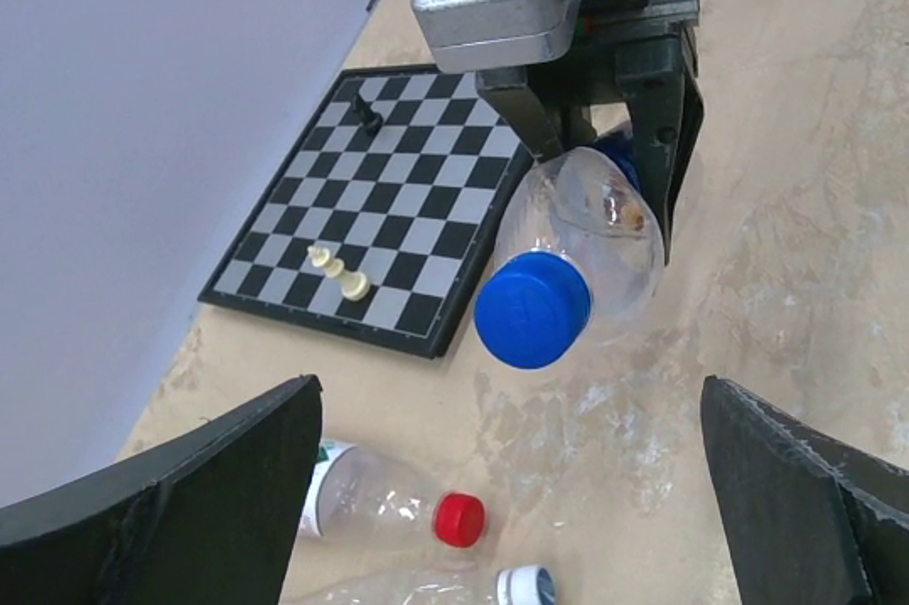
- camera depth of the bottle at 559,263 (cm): 19
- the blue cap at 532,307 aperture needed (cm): 3
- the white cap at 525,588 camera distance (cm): 36
